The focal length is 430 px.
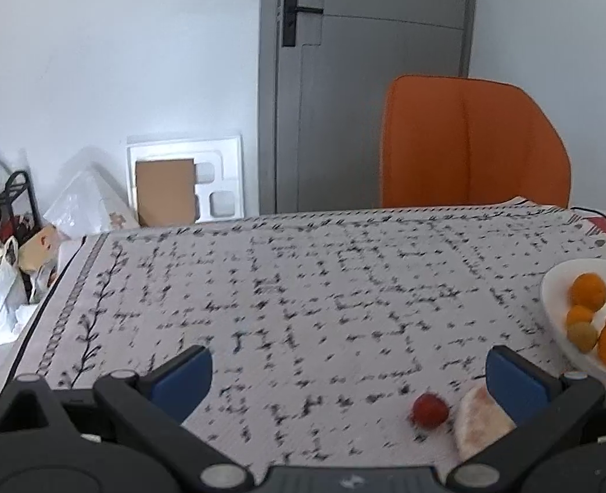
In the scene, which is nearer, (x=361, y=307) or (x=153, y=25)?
(x=361, y=307)

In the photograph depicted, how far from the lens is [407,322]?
35.0cm

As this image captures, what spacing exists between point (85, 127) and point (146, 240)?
53.40 inches

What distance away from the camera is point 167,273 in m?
0.422

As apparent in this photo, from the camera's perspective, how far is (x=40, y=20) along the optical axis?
1.300 metres

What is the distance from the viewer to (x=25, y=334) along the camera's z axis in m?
0.333

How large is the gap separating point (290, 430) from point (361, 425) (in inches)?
1.81

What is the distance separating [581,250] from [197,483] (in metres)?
0.551

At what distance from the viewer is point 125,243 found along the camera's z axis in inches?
18.73

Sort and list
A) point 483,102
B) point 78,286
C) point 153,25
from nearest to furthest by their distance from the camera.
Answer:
point 78,286, point 483,102, point 153,25

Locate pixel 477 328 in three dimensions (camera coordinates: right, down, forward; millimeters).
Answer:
(148, 70, 344)

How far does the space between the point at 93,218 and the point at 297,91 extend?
0.908 m

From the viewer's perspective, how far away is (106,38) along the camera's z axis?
4.597ft

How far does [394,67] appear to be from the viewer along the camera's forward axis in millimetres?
1625

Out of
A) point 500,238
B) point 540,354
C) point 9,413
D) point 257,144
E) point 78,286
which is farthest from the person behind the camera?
point 257,144

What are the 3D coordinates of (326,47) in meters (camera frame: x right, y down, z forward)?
(0.075, -0.768, 1.548)

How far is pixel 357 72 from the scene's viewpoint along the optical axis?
1.619 m

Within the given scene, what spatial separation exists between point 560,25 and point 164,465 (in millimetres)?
1494

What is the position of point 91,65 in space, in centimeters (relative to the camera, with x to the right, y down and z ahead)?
(-84.1, -69.3, 143.7)

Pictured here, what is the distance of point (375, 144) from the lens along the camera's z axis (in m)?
1.769

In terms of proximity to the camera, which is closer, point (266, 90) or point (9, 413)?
point (9, 413)

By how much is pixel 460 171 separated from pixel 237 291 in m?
0.603
